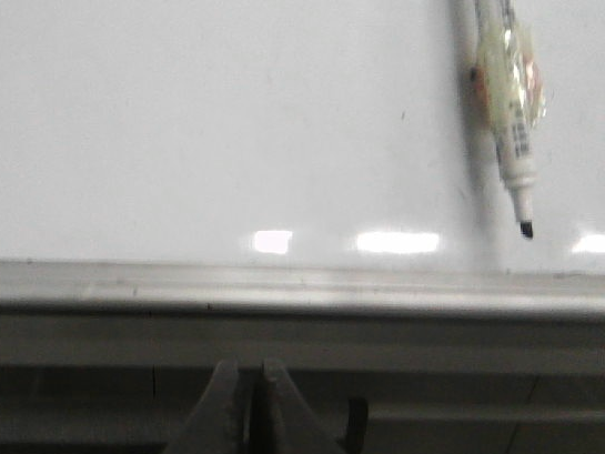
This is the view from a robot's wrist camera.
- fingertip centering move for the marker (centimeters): 11.3 right, then 5.3 up
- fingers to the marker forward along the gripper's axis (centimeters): 14.4
